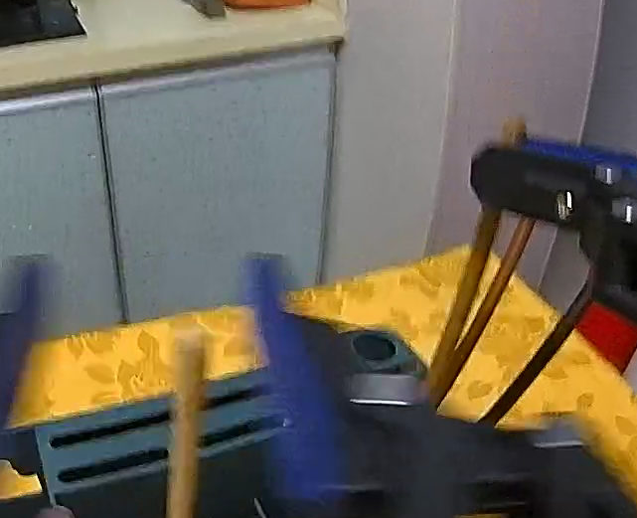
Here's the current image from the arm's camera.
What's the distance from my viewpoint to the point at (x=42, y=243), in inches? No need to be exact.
35 inches from the camera.
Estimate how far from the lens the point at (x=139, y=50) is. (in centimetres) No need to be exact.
Roughly 78 centimetres from the viewpoint.
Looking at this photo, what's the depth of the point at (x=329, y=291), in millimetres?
Roughly 546 millimetres.
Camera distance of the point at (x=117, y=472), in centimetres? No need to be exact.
21 centimetres.
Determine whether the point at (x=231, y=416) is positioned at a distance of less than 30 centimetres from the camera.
yes
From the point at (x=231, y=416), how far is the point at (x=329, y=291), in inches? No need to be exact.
About 13 inches apart.
